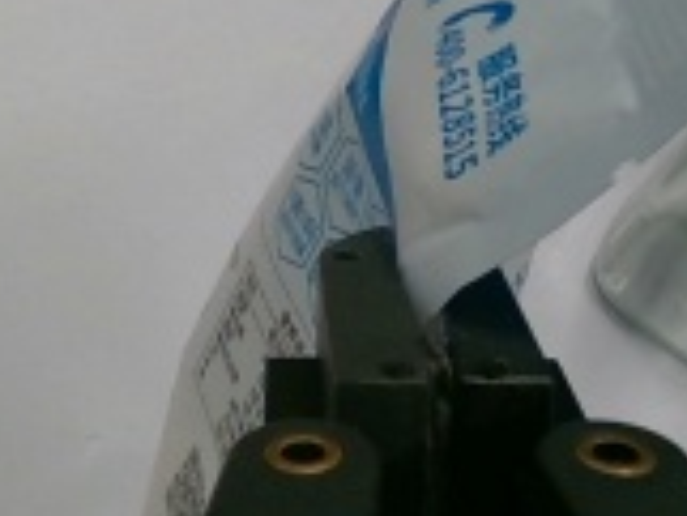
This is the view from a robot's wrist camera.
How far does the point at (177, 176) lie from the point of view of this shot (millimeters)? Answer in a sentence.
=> The camera is separated from the point at (177, 176) by 295 mm.
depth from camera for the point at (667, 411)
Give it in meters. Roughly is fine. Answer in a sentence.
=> The point at (667, 411) has a depth from the camera of 0.30 m.
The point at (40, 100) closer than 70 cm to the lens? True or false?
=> True
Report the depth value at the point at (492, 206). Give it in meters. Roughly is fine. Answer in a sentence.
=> The camera is separated from the point at (492, 206) by 0.10 m.
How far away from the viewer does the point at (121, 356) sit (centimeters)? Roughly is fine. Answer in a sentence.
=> The depth of the point at (121, 356) is 25 cm.
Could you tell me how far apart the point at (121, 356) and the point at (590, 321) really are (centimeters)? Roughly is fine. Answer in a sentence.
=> distance from the point at (121, 356) to the point at (590, 321) is roughly 15 cm
